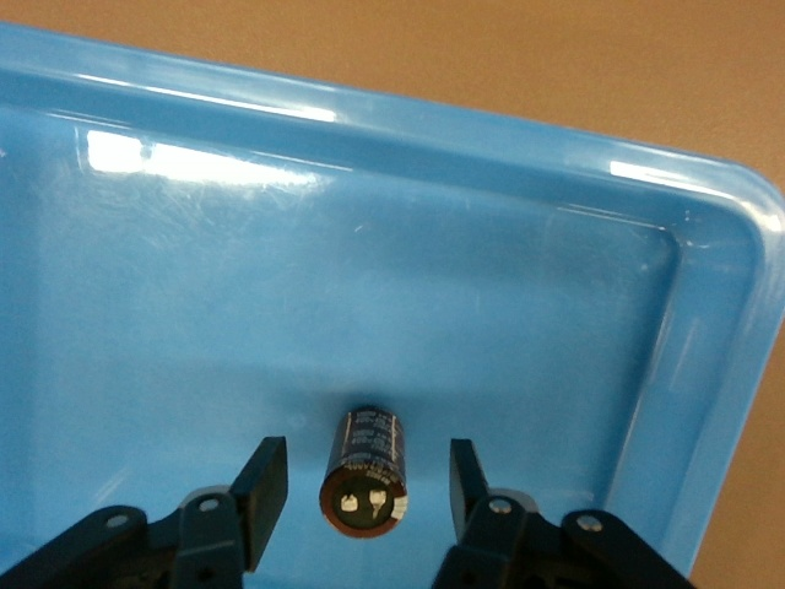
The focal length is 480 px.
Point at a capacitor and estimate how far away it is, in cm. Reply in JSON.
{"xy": [363, 471], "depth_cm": 15.5}
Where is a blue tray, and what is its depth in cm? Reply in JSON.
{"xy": [688, 319], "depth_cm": 18.8}
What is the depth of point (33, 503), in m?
0.21
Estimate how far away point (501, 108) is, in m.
0.18
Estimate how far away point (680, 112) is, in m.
0.18
